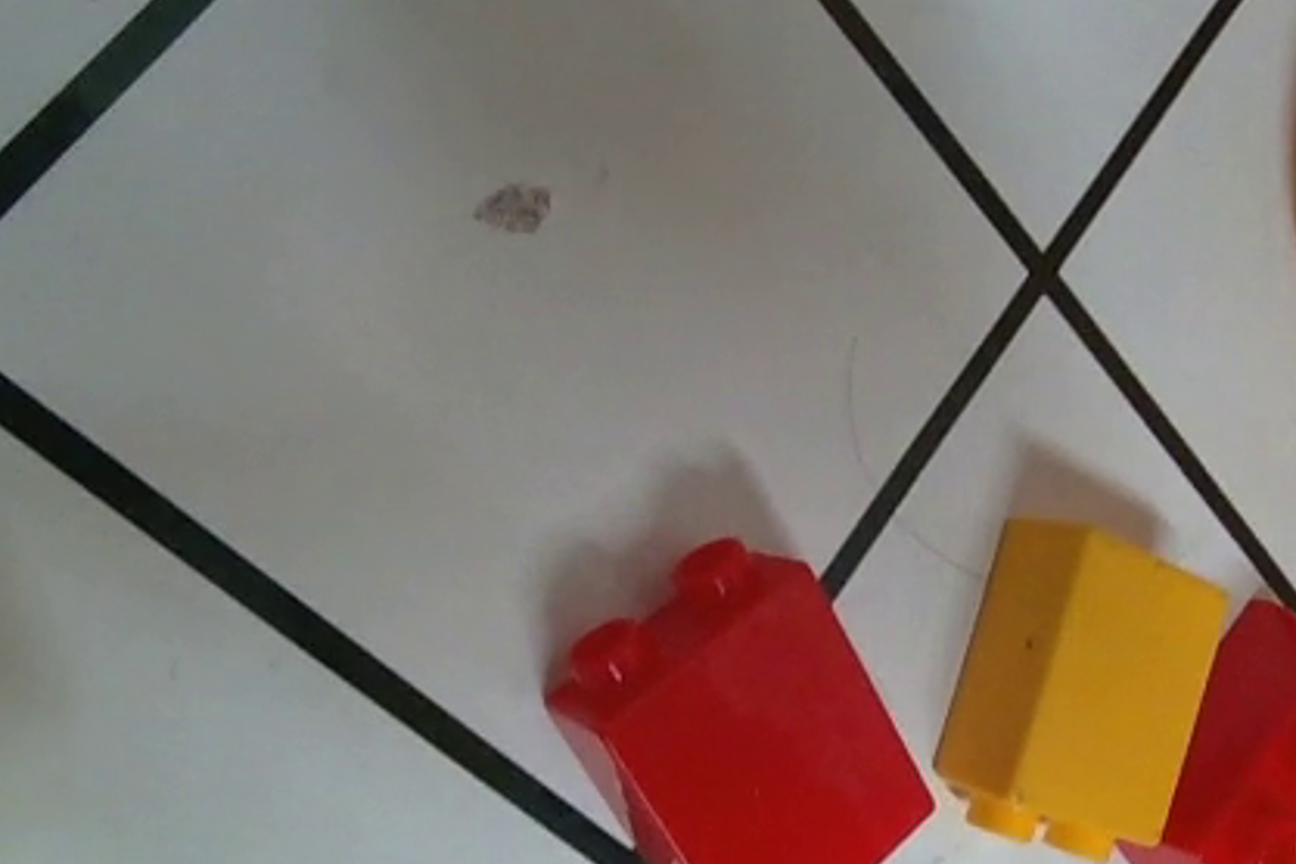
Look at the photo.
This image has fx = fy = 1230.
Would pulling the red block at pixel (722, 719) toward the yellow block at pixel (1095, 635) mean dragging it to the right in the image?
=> Yes.
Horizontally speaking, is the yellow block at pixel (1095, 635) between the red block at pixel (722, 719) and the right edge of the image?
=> Yes.
